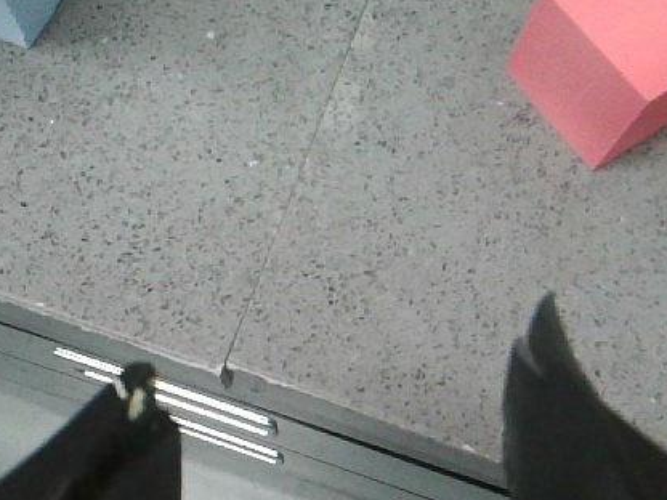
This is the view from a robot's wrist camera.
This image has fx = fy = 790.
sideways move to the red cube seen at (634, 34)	Right by 11.2cm.
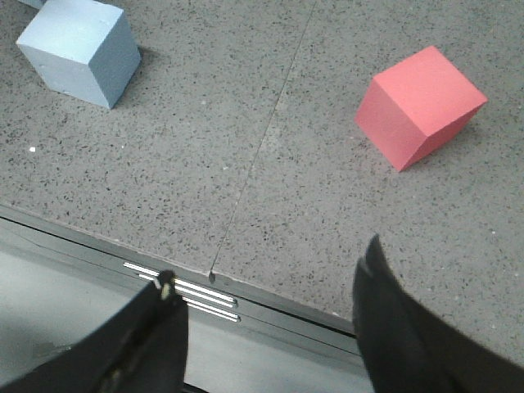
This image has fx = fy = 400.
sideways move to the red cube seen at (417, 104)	Right by 11.1cm.
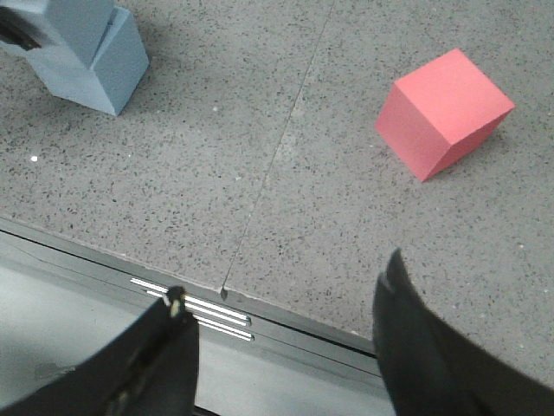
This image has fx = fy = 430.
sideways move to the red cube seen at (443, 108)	Right by 11.2cm.
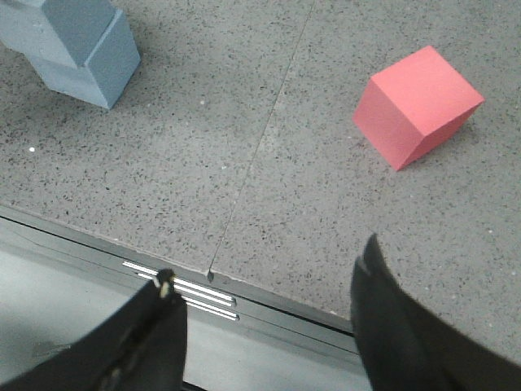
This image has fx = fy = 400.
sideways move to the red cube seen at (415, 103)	Right by 11.1cm.
